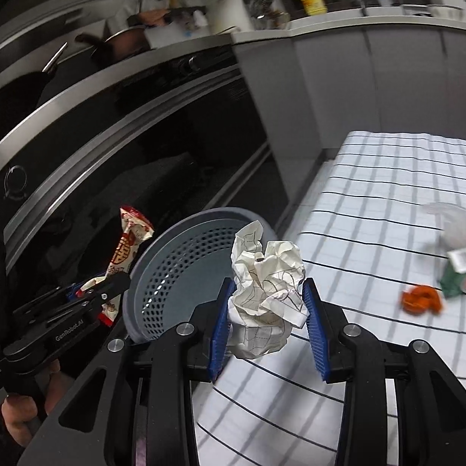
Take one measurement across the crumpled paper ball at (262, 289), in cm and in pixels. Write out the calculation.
Real span ≈ 3.2 cm
Edges: (234, 290), (300, 289)
Apparent span = √((300 - 234)² + (290 - 289)²) = 66 px
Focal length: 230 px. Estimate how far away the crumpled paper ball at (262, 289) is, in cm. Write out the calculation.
Distance = focal length · real span / apparent span = 230 · 3.2 / 66 = 11.2 cm
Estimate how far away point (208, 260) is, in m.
0.458
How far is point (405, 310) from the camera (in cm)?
19.9
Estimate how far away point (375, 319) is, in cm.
20.6
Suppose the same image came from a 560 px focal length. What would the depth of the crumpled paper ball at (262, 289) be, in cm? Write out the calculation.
Distance = focal length · real span / apparent span = 560 · 3.2 / 66 = 27.2 cm
